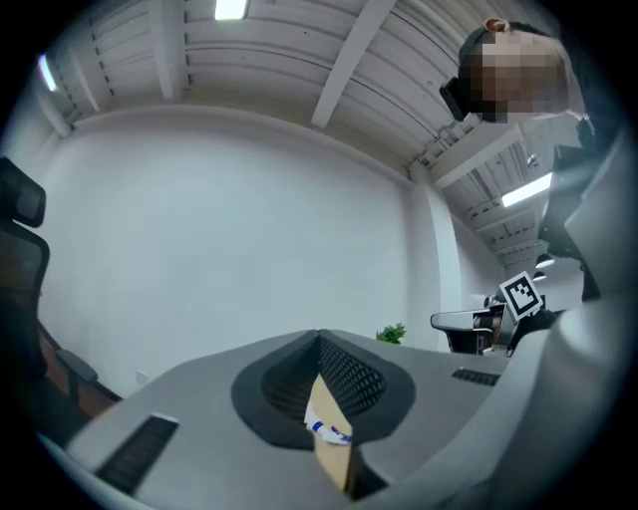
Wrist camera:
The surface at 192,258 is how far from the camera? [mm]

973 millimeters

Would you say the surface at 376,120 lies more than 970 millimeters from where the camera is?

yes

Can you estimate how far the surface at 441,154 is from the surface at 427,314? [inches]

98.2 inches

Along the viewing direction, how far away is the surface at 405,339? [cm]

150.1 centimeters

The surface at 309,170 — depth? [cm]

154.8 centimeters

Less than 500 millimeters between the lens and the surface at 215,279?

no

